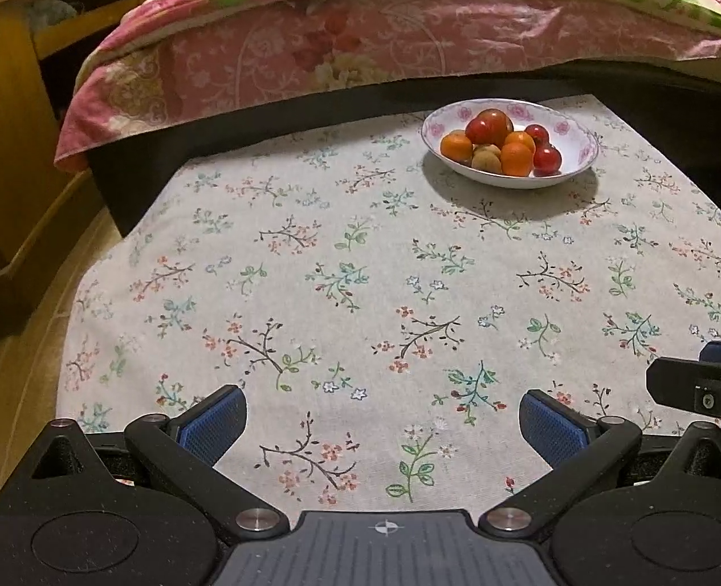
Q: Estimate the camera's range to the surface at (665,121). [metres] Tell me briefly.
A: The estimated depth of the surface at (665,121) from the camera is 0.525 m.
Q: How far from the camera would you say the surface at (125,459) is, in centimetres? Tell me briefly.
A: The surface at (125,459) has a depth from the camera of 8.5 cm.
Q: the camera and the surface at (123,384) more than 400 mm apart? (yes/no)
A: No.
